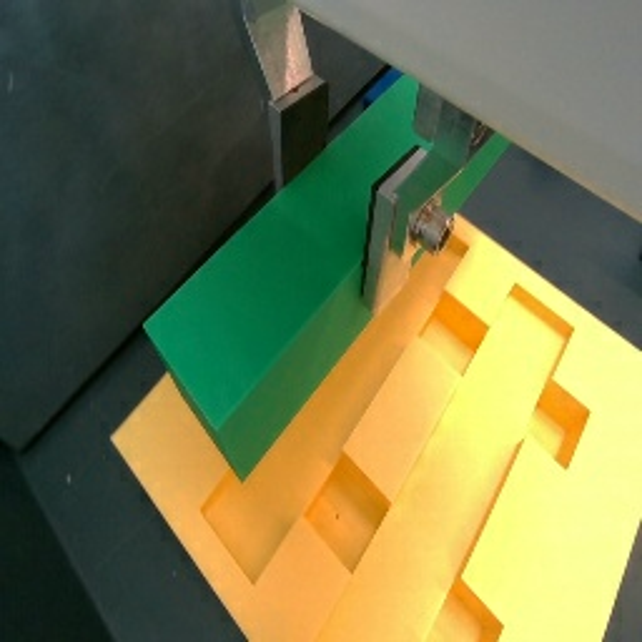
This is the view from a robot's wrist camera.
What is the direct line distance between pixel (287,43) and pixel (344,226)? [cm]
4.6 cm.
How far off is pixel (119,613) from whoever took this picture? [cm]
22.7 cm.
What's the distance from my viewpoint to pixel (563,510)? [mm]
196 mm.
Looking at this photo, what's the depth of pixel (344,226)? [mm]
131 mm.
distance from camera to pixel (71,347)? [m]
0.272 m.
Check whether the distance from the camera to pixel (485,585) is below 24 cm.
Yes.
